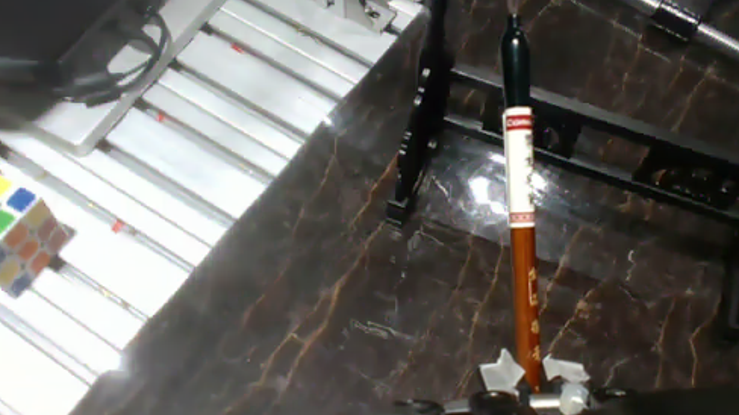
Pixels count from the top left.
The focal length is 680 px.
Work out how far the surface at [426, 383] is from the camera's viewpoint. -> roughly 44.7 cm
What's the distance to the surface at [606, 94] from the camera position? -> roughly 57.2 cm
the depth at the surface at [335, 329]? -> roughly 47.4 cm
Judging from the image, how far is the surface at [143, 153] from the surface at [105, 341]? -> roughly 16.1 cm
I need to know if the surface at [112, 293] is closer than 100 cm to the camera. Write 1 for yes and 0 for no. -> 1
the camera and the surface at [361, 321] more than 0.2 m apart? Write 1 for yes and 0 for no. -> 1
